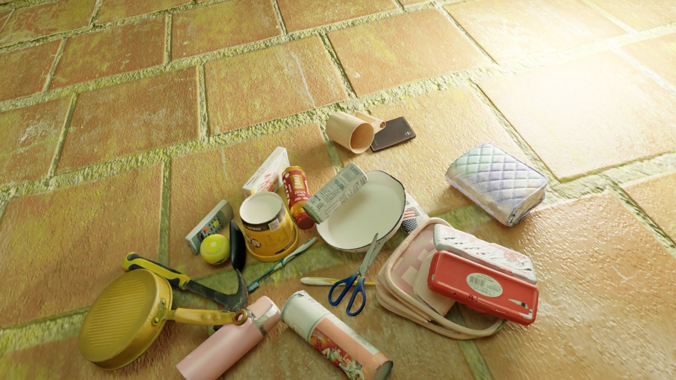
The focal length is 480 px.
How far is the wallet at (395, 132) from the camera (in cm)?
128.0
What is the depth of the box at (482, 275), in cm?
87.0
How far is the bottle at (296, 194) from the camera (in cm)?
112.7
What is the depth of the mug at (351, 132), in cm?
126.1
